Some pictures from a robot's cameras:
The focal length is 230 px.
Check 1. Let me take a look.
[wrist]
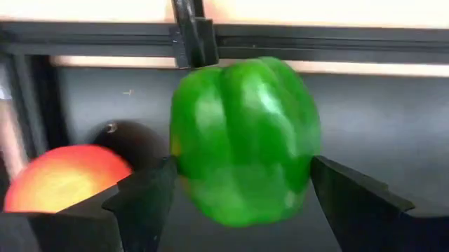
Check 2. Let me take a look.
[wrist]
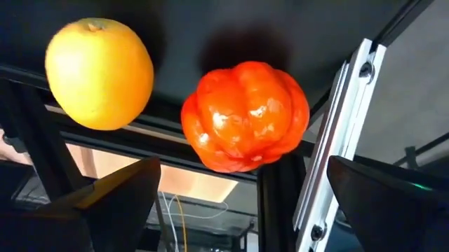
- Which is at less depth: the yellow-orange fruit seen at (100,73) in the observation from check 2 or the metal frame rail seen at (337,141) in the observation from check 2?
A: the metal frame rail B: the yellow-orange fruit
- B
